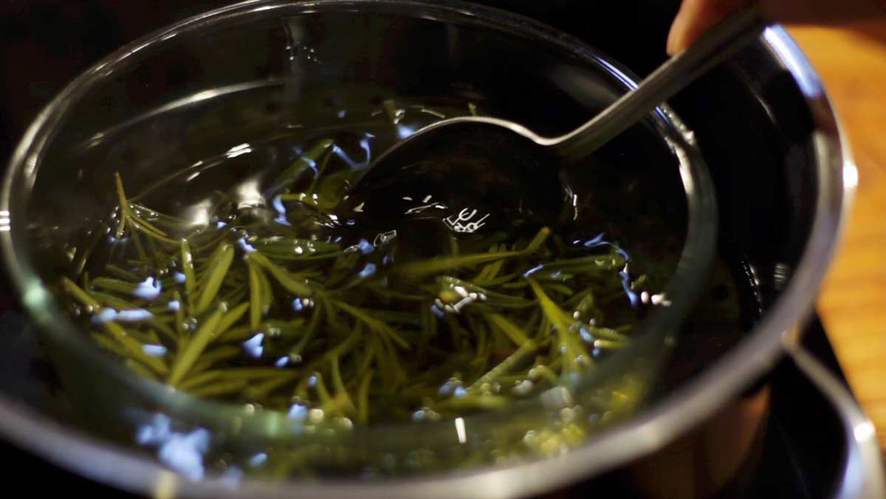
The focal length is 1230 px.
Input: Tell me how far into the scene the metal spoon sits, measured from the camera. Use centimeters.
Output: 28.5
